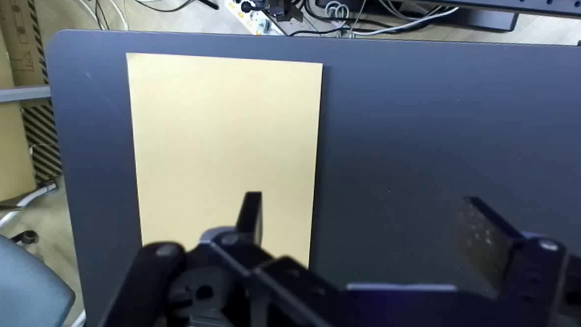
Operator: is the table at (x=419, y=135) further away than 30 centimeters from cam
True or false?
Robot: true
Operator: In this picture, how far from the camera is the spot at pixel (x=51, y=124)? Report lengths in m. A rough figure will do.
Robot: 1.43
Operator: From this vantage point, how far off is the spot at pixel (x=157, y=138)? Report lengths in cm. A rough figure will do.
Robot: 59
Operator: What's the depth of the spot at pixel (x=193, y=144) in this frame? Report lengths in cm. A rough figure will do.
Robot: 58
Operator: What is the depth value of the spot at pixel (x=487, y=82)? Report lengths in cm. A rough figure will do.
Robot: 47
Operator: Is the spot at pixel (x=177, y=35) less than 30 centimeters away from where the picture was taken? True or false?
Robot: false
